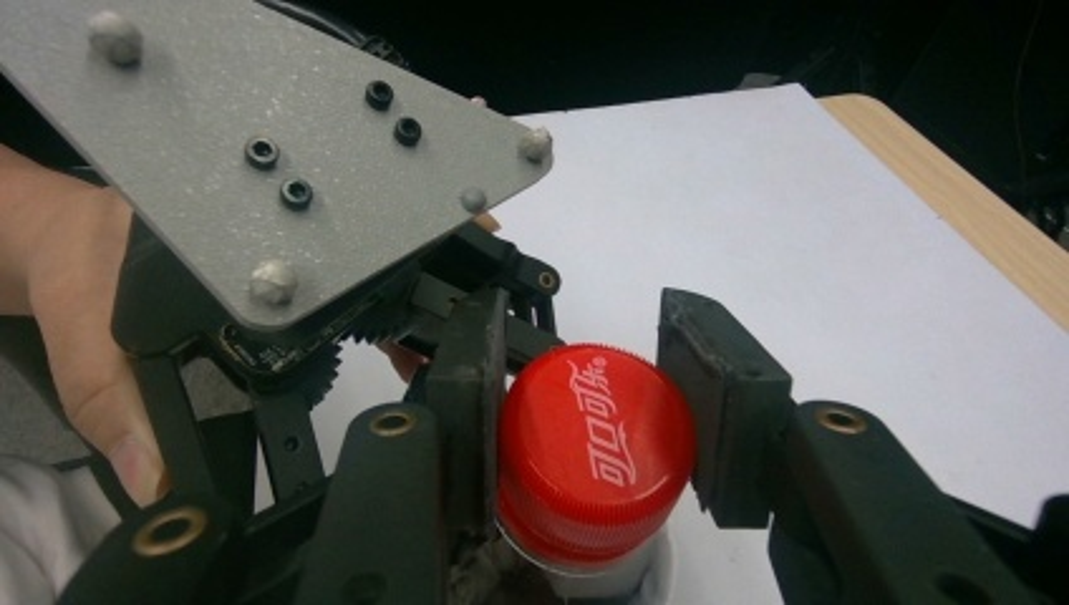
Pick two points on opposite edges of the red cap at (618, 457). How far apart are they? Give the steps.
True span ~ 2.8 cm
Edges: (499, 451), (693, 461)
Span in the image = sqrt((693 - 499)**2 + (461 - 451)**2) = 194 px
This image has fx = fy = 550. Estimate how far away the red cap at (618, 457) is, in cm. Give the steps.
Distance = focal length * true span / span in the image = 550 * 2.8 / 194 = 7.9 cm
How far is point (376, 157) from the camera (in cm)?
8.5
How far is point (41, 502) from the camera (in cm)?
31.1
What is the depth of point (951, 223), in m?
0.437
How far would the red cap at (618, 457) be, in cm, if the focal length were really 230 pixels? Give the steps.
Distance = focal length * true span / span in the image = 230 * 2.8 / 194 = 3.3 cm
